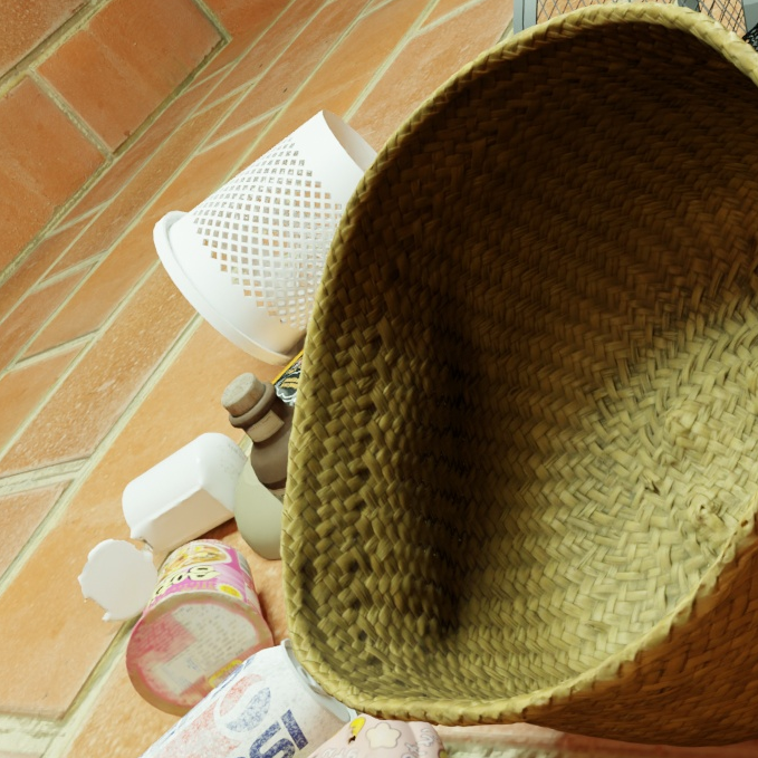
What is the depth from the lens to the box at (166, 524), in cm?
88.7
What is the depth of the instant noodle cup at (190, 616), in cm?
73.4
